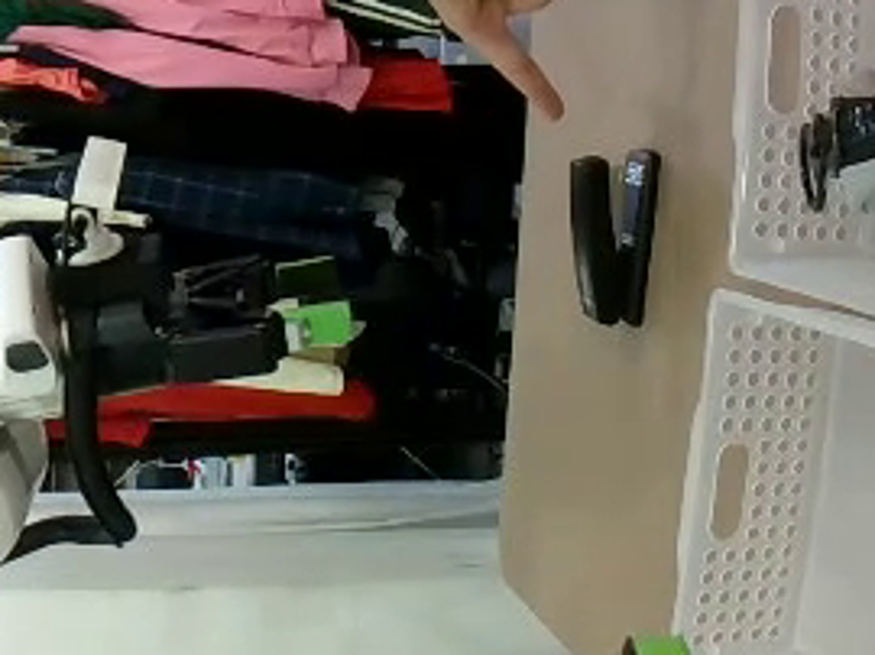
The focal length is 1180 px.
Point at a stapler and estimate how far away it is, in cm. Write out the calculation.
Location: (617, 241)
Edges: (572, 233), (653, 240)
Size in the image = √((653 − 572)² + (240 − 233)²) = 81 px
True size ≈ 5.5 cm
Distance from the camera = focal length × true size ÷ size in the image = 1180 × 5.5 ÷ 81 = 80.1 cm
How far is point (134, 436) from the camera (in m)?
2.149
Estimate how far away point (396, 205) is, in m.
2.124
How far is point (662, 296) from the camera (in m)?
0.749
